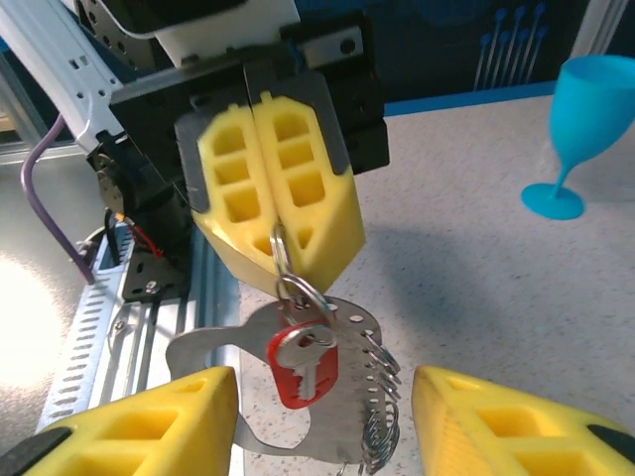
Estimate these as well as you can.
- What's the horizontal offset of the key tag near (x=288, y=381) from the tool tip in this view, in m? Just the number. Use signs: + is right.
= -0.011
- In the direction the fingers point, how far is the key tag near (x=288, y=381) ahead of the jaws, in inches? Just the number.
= 0.7
